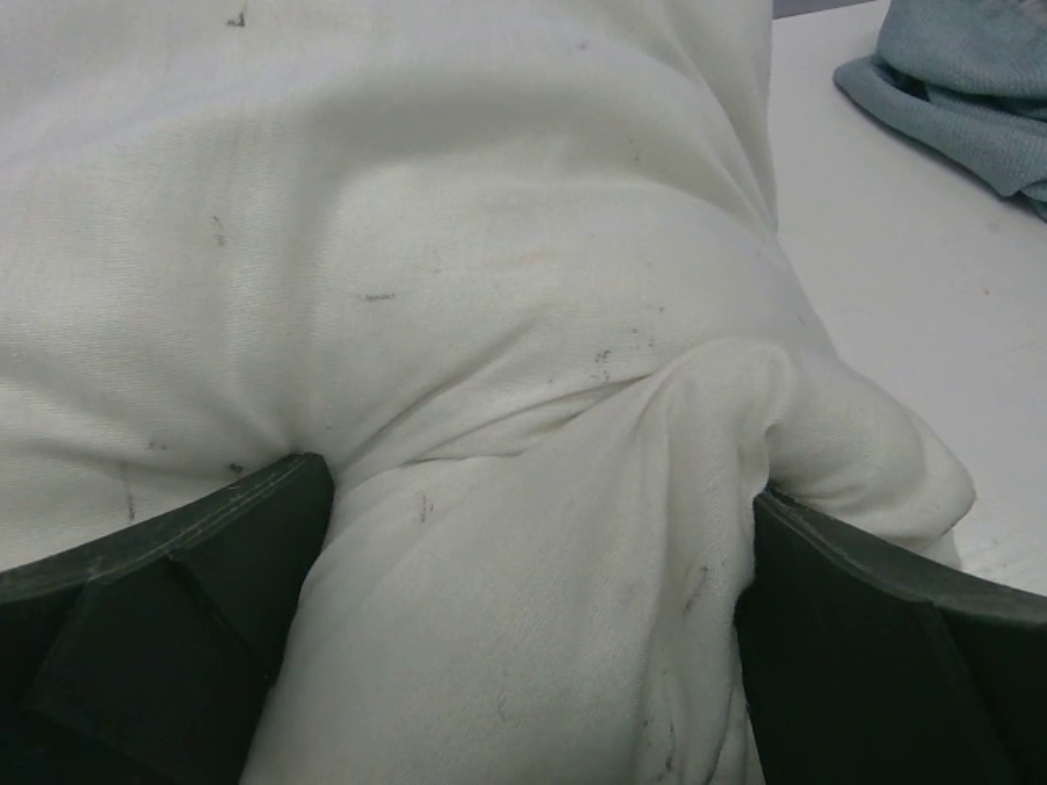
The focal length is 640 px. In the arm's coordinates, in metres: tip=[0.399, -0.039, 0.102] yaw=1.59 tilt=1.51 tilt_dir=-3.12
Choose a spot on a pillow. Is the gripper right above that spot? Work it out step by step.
Pillow: at (491, 246)
Spot straight below the gripper: (511, 465)
Gap right in the image ~ -0.003 m
Gap up in the image ~ 0.021 m
Image right, in the arm's axes = (cos(yaw), sin(yaw)) = (cos(1.59), sin(1.59)) = (-0.019, 1.000)
Image up, in the arm's axes = (-sin(yaw), cos(yaw)) = (-1.000, -0.019)
Move = gap right * image right + gap up * image up = -0.003 * (-0.019, 1.000) + 0.021 * (-1.000, -0.019) = (-0.021, -0.003) m
Goal = tip + move = (0.399, -0.039) + (-0.021, -0.003) = (0.378, -0.042) m
Distance to move = sqrt((-0.021)**2 + (-0.003)**2) = 0.021 m
Lined up (within 0.02 m)? 0.021 >= 0.02, so no
